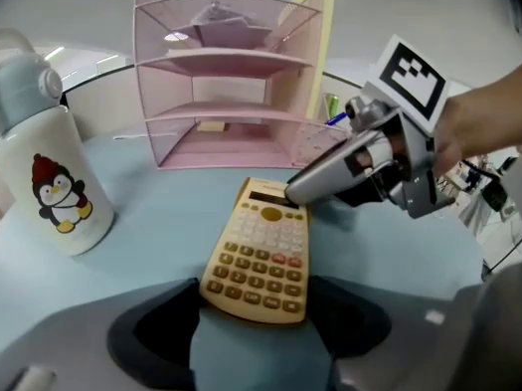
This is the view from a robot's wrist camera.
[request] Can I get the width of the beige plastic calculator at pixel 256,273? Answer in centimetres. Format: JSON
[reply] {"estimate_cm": 7.2}
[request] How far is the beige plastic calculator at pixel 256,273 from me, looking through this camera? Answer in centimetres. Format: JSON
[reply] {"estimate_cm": 9.8}
